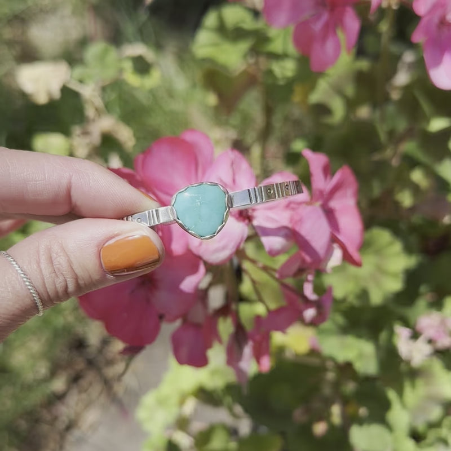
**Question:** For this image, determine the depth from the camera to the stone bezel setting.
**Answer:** 18.9 cm.

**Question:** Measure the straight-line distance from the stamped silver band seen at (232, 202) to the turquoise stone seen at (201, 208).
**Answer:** 0.8 cm.

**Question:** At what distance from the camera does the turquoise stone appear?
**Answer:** 18.8 cm.

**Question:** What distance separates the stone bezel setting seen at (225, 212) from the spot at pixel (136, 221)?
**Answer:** 2.3 cm.

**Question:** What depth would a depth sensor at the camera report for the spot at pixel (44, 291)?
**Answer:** 20.2 cm.

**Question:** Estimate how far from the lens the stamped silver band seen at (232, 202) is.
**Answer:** 18.9 cm.

